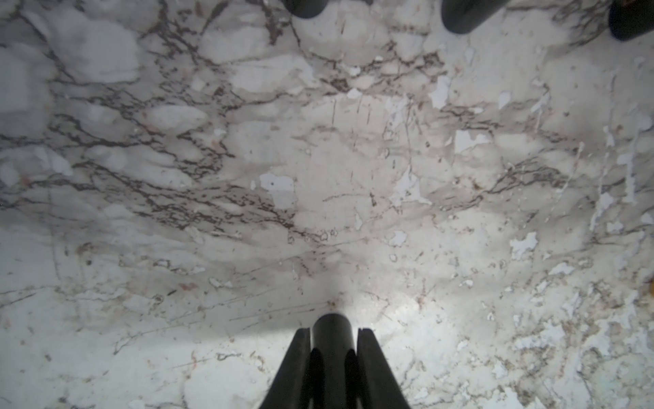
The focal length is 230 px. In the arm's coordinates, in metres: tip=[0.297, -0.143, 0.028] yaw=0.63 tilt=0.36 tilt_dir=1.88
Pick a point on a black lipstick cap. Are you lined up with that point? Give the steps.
Black lipstick cap: pixel (331, 350)
Going straight down, the gripper lands at: (330, 338)
Offset right in the image ≈ -0.001 m
Offset up in the image ≈ 0.001 m
Image right, in the arm's axes = (cos(yaw), sin(yaw)) = (cos(0.63), sin(0.63)) = (0.808, 0.589)
Image up, in the arm's axes = (-sin(yaw), cos(yaw)) = (-0.589, 0.808)
Move = offset right × image right + offset up × image up = -0.001 × (0.808, 0.589) + 0.001 × (-0.589, 0.808) = (-0.001, 0.000) m
Goal = tip + move = (0.297, -0.143) + (-0.001, 0.000) = (0.296, -0.143) m
Length of the move = √((-0.001)² + 0.000²) = 0.001 m
Lined up (within 0.02 m)? 0.001 < 0.02, so yes
